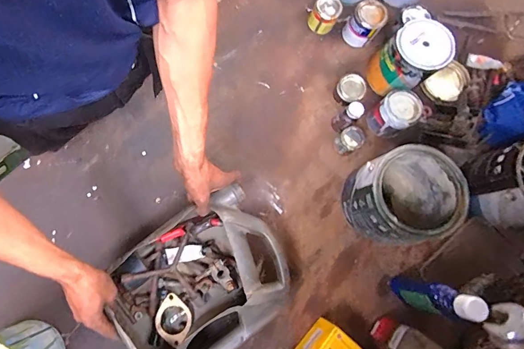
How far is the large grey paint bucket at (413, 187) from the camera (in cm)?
64.7
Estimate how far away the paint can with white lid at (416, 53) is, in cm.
72.4
